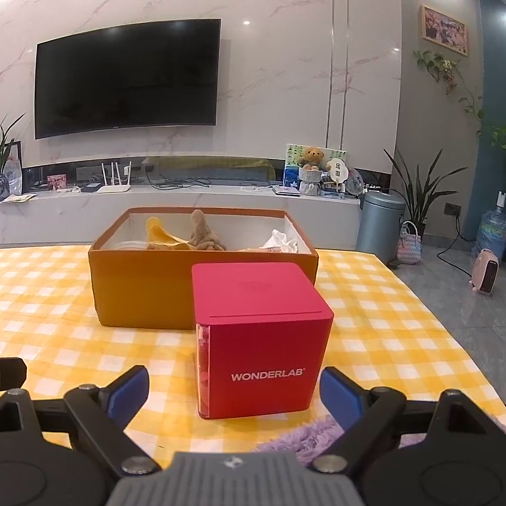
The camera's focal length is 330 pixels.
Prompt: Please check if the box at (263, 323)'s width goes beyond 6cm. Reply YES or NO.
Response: YES

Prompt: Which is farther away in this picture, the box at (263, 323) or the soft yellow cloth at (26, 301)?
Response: the soft yellow cloth

